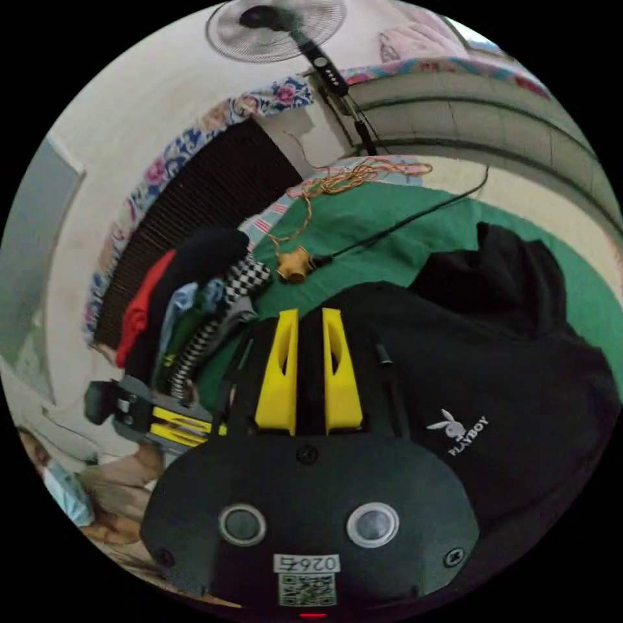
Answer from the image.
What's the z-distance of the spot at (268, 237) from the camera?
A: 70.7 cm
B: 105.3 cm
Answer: A: 70.7 cm
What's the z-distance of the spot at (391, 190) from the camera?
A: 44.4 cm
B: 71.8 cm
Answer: A: 44.4 cm
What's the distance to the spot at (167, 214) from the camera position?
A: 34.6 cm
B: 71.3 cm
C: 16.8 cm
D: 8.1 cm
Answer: B: 71.3 cm
